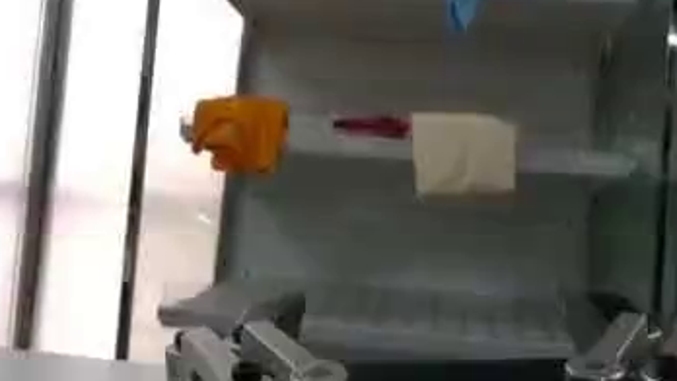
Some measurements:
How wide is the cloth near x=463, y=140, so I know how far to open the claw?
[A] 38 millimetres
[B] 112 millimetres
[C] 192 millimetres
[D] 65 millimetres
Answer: C
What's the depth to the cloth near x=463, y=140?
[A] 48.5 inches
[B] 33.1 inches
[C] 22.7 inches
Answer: A
